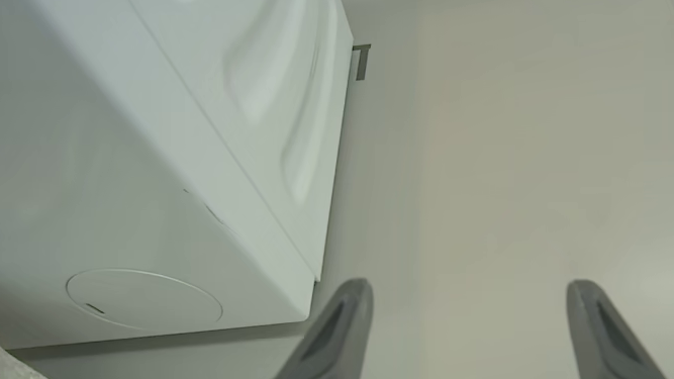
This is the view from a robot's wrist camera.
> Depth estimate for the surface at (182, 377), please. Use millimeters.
452 mm.
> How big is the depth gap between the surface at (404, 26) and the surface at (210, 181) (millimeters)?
477 mm.
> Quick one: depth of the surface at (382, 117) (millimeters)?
657 mm.
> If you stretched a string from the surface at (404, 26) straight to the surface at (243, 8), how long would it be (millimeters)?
434 mm.
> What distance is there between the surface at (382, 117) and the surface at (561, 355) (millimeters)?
390 mm.
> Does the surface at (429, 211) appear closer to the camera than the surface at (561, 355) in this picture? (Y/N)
N.
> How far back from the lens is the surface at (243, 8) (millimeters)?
418 mm.
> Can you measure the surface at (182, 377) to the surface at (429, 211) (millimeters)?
277 mm.
